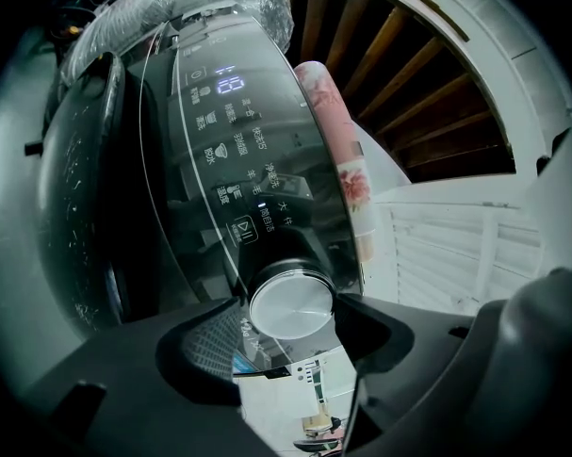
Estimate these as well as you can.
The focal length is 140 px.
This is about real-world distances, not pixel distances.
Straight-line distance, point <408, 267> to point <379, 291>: 1.38 m.
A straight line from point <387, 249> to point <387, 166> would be 1.57 m long.
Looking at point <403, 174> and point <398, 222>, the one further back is point <398, 222>.
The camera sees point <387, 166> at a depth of 1.43 m.
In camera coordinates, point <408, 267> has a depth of 2.01 m.
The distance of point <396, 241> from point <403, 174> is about 1.31 m.
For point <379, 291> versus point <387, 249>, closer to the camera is point <387, 249>.
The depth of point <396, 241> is 2.22 m.
